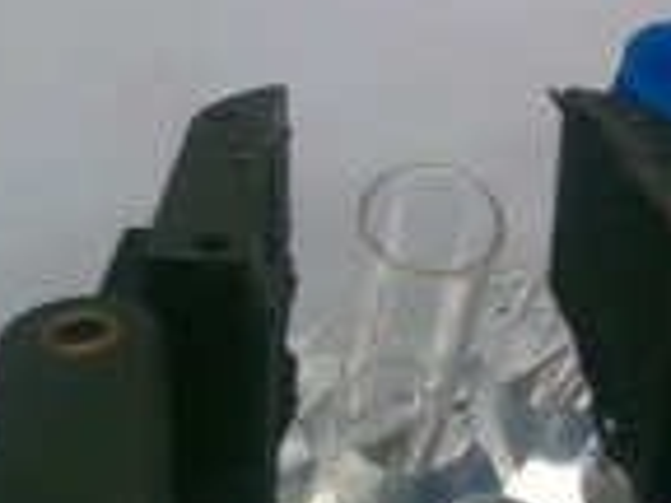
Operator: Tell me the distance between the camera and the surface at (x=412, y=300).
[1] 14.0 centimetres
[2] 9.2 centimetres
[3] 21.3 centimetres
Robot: 2
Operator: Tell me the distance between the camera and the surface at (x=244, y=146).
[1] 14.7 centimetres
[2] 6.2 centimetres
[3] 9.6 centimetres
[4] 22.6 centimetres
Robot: 3
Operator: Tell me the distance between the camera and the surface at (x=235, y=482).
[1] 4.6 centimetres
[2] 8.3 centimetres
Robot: 2
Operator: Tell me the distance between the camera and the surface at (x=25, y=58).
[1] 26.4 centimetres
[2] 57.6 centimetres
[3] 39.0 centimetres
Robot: 1
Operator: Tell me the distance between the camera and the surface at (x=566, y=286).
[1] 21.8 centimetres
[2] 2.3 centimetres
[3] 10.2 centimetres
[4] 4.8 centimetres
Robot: 3
